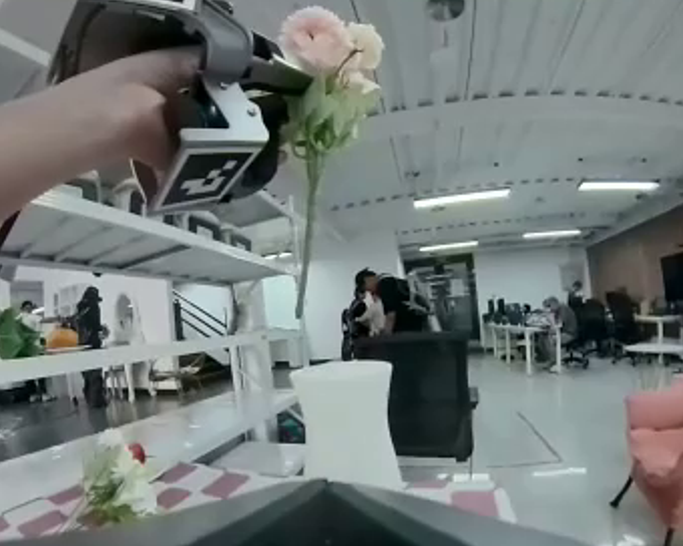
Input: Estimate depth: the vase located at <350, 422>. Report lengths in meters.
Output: ~0.188 meters
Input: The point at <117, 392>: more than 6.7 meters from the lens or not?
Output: no
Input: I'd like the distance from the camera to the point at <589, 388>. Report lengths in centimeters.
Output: ~292.2 centimeters
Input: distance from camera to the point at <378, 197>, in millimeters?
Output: ~4661 millimeters
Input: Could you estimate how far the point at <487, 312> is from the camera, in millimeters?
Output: ~4904 millimeters
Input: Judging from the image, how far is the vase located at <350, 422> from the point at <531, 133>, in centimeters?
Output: ~388.6 centimeters
